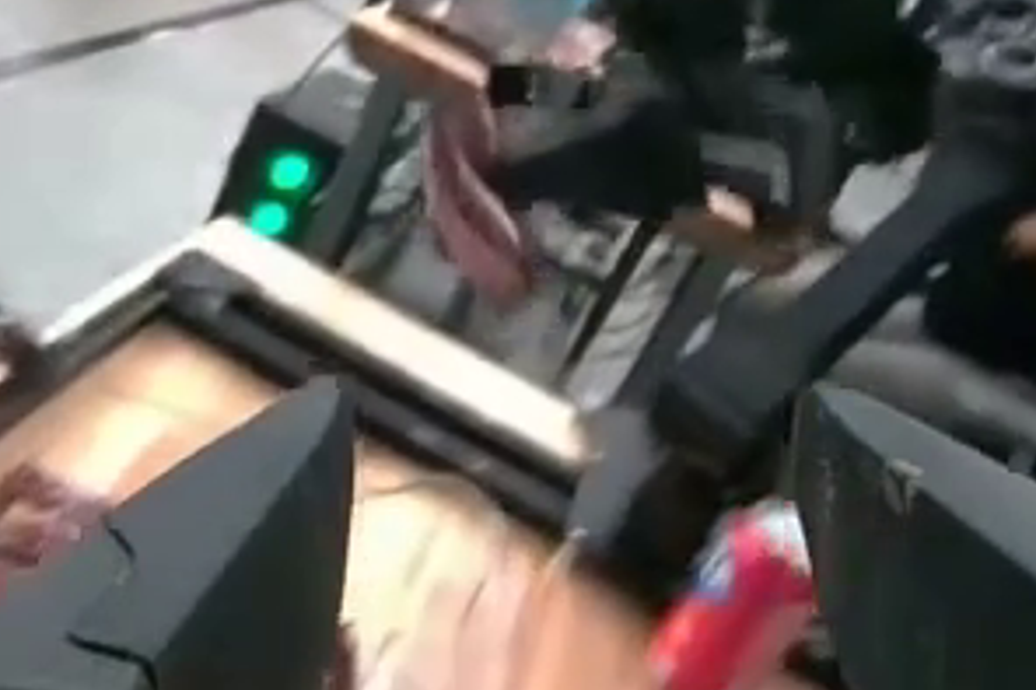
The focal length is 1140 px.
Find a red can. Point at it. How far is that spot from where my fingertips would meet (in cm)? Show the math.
Where the fingertips would meet: at (588, 442), depth: about 11.0 cm
Red can: at (736, 621), depth: about 61.5 cm
Forward = object depth - fingertip depth = 61.5 - 11.0 = 50.5 cm
Right of the fingertips: about 12.8 cm
Down from the fingertips: about 18.6 cm
Straight-line distance = sqrt(forward^2 + right^2 + down^2) = sqrt(50.5^2 + 12.8^2 + 18.6^2) = 55.3 cm
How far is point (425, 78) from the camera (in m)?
1.747
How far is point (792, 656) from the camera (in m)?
0.727
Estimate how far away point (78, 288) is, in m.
2.357
